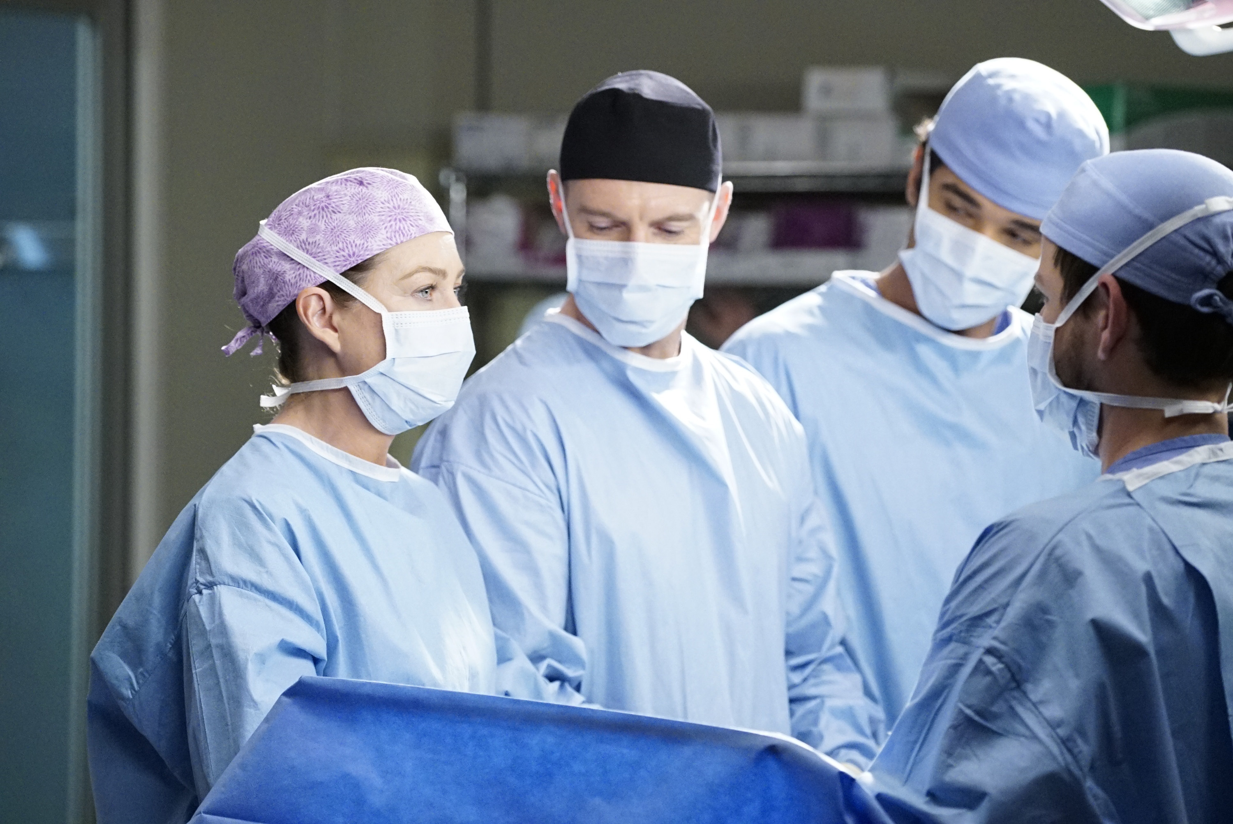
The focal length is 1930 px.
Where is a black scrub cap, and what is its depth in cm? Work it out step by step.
Position in the image: (643, 133)
Opposite edges: (565, 127), (718, 138)
Size in the image = sqrt((718 - 565)^2 + (138 - 127)^2) = 153 px
True size ≈ 16.0 cm
Distance = focal length * true size / size in the image = 1930 * 16.0 / 153 = 201.8 cm
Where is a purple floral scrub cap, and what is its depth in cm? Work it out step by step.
Position in the image: (329, 237)
Opposite edges: (223, 348), (418, 183)
Size in the image = sqrt((418 - 223)^2 + (348 - 183)^2) = 255 px
True size ≈ 23.8 cm
Distance = focal length * true size / size in the image = 1930 * 23.8 / 255 = 180.1 cm
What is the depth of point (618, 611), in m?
1.942
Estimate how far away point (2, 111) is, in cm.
298.6
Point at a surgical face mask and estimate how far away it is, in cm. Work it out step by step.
Position in the image: (403, 364)
Opposite edges: (258, 233), (455, 396)
Size in the image = sqrt((455 - 258)^2 + (396 - 233)^2) = 256 px
True size ≈ 24.1 cm
Distance = focal length * true size / size in the image = 1930 * 24.1 / 256 = 181.7 cm
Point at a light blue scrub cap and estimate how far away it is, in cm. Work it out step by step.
Position in the image: (1017, 132)
Opposite edges: (935, 120), (1107, 147)
Size in the image = sqrt((1107 - 935)^2 + (147 - 120)^2) = 174 px
True size ≈ 19.4 cm
Distance = focal length * true size / size in the image = 1930 * 19.4 / 174 = 215.2 cm
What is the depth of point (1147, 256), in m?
1.605
